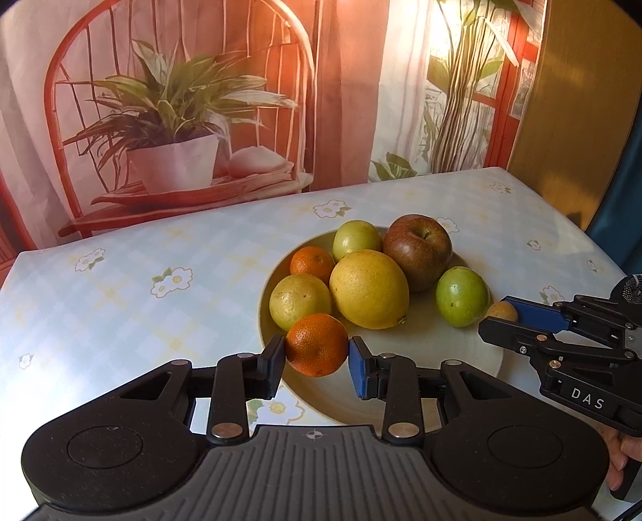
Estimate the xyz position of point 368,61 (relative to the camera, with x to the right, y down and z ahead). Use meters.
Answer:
(0.080, -0.316, 0.368)

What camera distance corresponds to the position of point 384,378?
103 mm

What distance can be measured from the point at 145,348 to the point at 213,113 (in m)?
0.314

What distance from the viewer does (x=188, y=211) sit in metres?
0.446

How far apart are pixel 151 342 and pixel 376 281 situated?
7.43 inches

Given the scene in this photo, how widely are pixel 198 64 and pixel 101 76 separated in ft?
0.454

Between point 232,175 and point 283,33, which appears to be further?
point 232,175

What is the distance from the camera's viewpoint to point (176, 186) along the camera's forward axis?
0.416 meters

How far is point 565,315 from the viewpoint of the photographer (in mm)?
155

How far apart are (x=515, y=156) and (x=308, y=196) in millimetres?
560

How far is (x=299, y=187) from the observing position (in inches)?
19.41

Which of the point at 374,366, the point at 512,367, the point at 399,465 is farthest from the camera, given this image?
the point at 512,367

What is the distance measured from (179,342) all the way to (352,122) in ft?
1.336

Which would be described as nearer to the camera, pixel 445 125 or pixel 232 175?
pixel 232 175

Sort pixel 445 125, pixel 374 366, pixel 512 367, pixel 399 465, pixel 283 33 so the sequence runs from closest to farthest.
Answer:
pixel 399 465 < pixel 374 366 < pixel 512 367 < pixel 283 33 < pixel 445 125

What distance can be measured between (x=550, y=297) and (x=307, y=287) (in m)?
0.272

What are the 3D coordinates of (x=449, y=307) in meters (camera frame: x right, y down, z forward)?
(0.103, 0.028, 0.214)

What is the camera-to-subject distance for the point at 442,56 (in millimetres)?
380

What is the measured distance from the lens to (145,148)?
14.09 inches

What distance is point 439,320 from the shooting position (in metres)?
0.237

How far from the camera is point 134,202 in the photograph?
0.414 meters

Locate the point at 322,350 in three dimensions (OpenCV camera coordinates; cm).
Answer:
(0.4, 3.9, 14.4)

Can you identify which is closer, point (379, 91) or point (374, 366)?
point (374, 366)
